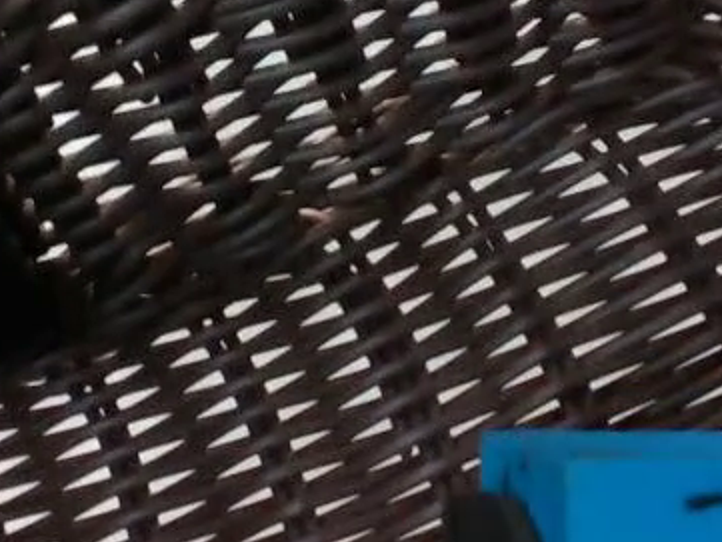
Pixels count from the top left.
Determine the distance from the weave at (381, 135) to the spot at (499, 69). It comes to 0.9 in.
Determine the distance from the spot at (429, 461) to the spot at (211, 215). It comes to 2.2 in.
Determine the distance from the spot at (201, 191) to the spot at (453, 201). It comes to 1.7 in.
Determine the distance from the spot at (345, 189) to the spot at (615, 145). It comes to 1.9 in.
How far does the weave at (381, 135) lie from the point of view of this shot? Roughly 8.1 in from the viewpoint.
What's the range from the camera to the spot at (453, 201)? Approximately 8.4 in.
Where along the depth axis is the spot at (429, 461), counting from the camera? Its depth is about 7.8 in.
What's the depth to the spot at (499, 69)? Close to 8.0 in.
